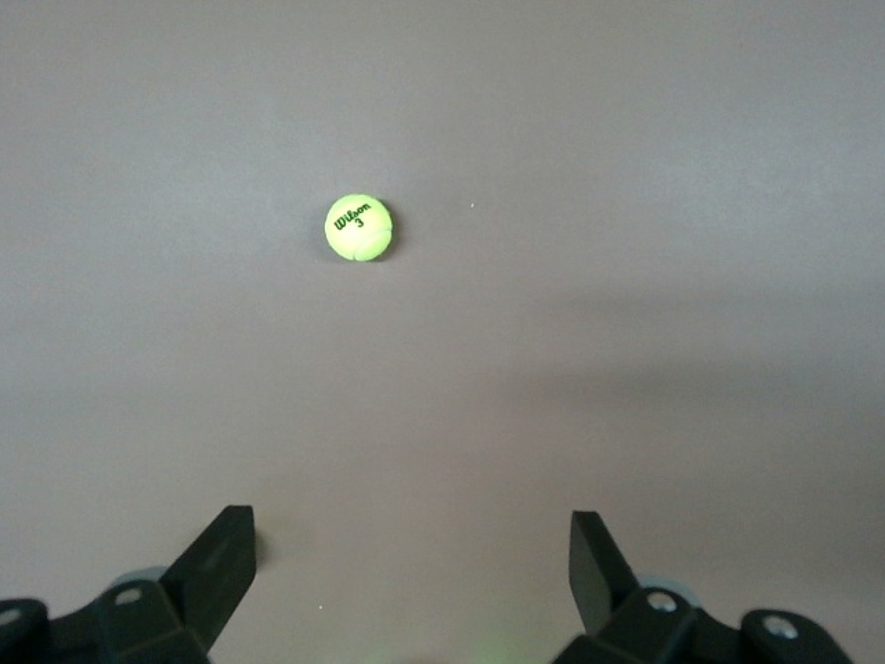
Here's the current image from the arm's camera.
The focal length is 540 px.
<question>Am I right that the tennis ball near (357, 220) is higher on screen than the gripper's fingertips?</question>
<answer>yes</answer>
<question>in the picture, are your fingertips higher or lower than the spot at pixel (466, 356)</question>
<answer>lower</answer>
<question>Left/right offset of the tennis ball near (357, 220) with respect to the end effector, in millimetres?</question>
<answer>left 79 mm</answer>
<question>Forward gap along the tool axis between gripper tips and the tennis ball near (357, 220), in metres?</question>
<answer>roughly 0.384 m</answer>
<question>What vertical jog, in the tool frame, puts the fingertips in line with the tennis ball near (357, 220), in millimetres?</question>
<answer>up 146 mm</answer>
